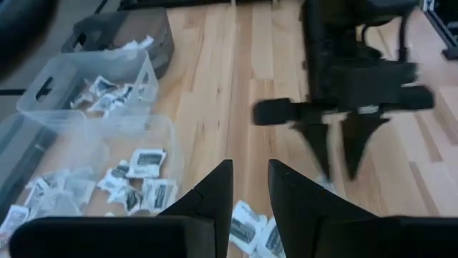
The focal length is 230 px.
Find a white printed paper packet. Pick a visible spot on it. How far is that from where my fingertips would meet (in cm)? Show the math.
Where the fingertips would meet: at (252, 171), depth ≈ 11.0 cm
White printed paper packet: at (248, 222), depth ≈ 29.5 cm
Forward = object depth - fingertip depth = 29.5 - 11.0 = 18.5 cm
Right of the fingertips ≈ 1.3 cm
Down from the fingertips ≈ 9.7 cm
Total distance = √(forward² + right² + down²) = √(18.5² + 1.3² + 9.7²) = 20.9 cm
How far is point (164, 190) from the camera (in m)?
0.330
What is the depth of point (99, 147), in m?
0.394
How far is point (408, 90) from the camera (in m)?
0.236
